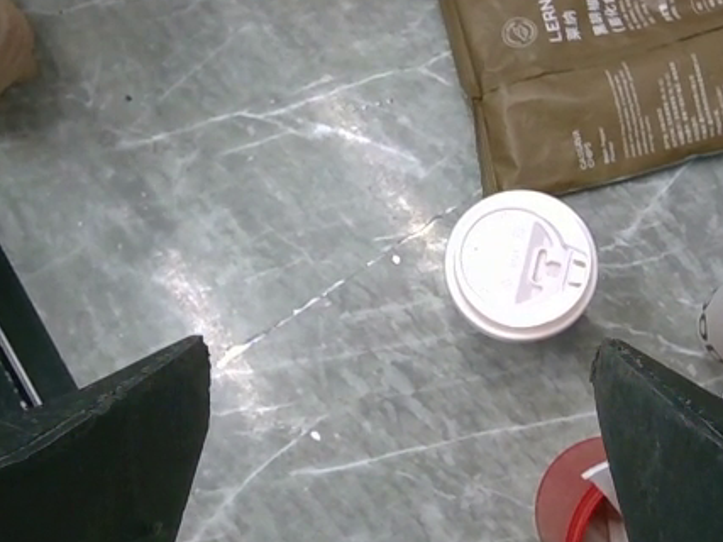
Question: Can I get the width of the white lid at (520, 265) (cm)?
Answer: 8.6 cm.

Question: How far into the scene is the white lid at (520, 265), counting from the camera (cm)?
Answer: 38.3 cm.

